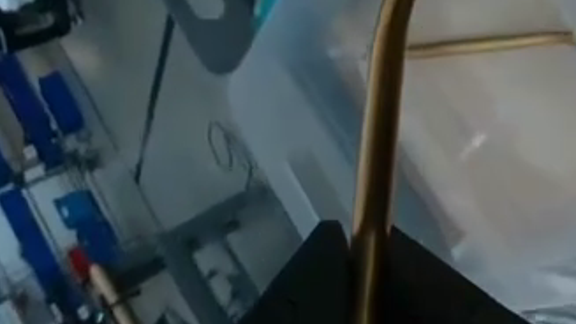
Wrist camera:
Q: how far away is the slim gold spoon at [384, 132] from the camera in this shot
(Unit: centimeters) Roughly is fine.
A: The camera is 9 cm from the slim gold spoon at [384, 132].
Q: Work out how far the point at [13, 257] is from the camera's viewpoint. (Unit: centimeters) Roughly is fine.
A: Depth: 483 cm.
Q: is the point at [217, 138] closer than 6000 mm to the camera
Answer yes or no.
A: Yes.
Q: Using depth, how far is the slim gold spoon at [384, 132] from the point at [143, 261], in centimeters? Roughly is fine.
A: About 265 cm apart.
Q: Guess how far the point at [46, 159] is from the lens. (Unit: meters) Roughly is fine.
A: Estimated at 4.95 m.
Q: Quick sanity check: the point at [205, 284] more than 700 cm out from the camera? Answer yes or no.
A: No.
